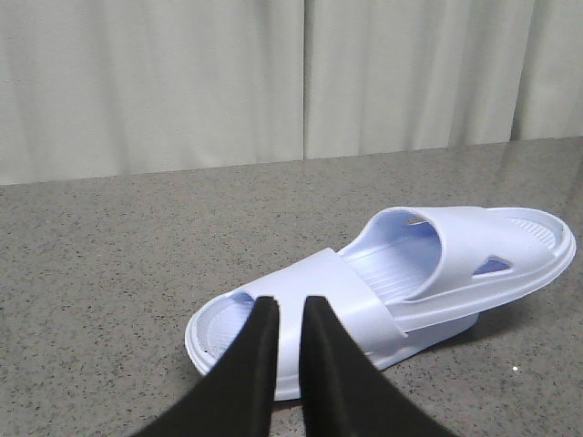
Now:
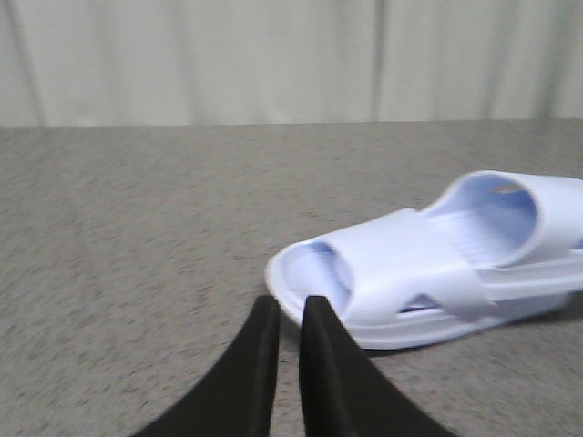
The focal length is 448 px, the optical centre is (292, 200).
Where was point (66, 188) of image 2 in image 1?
out of view
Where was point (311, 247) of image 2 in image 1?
[232, 299]
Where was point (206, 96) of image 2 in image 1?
[130, 148]
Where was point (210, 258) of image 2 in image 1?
[131, 319]
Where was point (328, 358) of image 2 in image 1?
on the gripper
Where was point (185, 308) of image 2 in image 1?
[100, 378]
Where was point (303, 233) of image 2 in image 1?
[230, 282]
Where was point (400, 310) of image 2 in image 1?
hidden
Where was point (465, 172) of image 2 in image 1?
[390, 203]
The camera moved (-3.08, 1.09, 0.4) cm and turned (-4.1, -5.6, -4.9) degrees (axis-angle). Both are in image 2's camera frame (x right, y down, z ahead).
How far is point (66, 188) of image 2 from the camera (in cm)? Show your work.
Match in image 1: out of view, so can't triangulate
Depth ≈ 43.7 cm
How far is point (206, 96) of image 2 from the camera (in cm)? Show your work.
Match in image 1: (130, 148)
Lens distortion: small
Without the rotation = (130, 148) rotated by (4.1, 5.6, 4.9) degrees = (183, 106)
Disparity in x = 183 - 206 = -23 px
Pixels from centre = 183 - 292 = -109 px
Depth = (focal length · move right - pixels from centre · move ahead) / disparity = (448 · (-3.08) - (-109) · 0.4) / (-23) = (-1379.84 - (-43.6)) / (-23) = -1336.24 / (-23) = 58.1 cm
